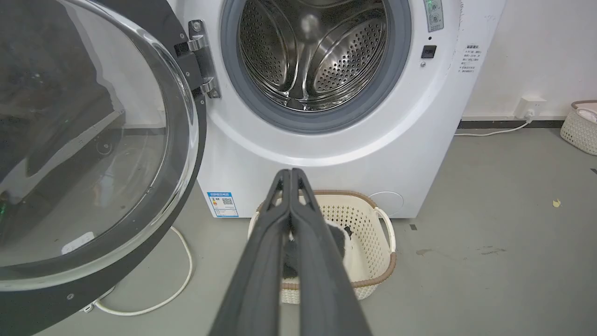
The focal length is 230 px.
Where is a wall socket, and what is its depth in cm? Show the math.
Pixel: (531, 104)
Opposite edges: (518, 102), (540, 113)
Size in pixels = √((540 − 518)² + (113 − 102)²) = 25 px
Actual size ≈ 10.8 cm
Depth = focal length × actual size / size in pixels = 230 × 10.8 / 25 = 99.4 cm
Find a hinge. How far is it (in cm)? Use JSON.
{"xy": [199, 48], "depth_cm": 39.3}
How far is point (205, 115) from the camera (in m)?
0.437
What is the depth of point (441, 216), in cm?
69.6
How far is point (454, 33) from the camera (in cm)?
37.0
